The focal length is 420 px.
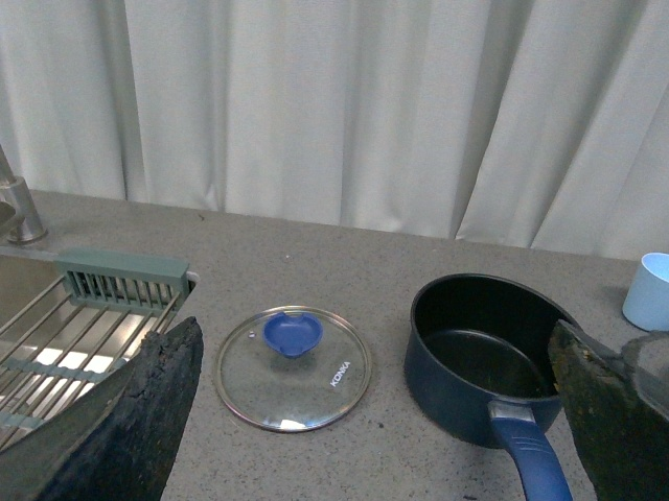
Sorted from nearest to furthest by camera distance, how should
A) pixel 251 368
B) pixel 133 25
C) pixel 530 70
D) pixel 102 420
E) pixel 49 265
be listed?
pixel 102 420 → pixel 251 368 → pixel 530 70 → pixel 133 25 → pixel 49 265

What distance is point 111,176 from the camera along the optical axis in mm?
733

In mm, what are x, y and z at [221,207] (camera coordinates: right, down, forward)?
(-202, -90, 745)

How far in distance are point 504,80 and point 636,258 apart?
378mm

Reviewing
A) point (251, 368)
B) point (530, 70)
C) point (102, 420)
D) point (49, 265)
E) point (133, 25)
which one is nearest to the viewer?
point (102, 420)

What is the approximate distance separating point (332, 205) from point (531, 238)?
0.338m

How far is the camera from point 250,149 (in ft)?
2.191

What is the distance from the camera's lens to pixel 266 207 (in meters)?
0.724

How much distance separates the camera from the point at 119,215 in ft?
2.339

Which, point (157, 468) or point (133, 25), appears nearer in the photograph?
point (157, 468)

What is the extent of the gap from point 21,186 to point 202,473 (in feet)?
1.674

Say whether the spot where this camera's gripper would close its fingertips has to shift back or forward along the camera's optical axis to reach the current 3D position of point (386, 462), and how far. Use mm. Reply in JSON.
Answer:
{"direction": "forward", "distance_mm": 266}

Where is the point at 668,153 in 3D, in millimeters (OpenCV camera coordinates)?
(476, -148, 588)

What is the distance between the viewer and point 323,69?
578 millimetres

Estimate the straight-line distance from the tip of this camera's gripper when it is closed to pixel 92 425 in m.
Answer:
0.061

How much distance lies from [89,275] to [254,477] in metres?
0.418

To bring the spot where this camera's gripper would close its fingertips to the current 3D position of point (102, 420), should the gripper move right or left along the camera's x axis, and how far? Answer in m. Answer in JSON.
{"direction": "left", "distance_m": 0.047}

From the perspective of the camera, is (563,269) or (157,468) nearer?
(157,468)

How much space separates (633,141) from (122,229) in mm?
773

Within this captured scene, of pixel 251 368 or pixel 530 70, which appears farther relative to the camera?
pixel 530 70

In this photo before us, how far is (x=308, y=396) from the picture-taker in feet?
1.382

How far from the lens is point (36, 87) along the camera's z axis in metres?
0.653

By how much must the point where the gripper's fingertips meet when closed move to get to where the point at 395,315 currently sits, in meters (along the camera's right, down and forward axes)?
(0.069, 0.056, 0.434)

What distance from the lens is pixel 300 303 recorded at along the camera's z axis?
21.60 inches

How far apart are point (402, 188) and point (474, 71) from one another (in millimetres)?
197

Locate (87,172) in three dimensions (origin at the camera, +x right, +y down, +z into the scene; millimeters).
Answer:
(-435, -150, 730)

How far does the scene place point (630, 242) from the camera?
673mm
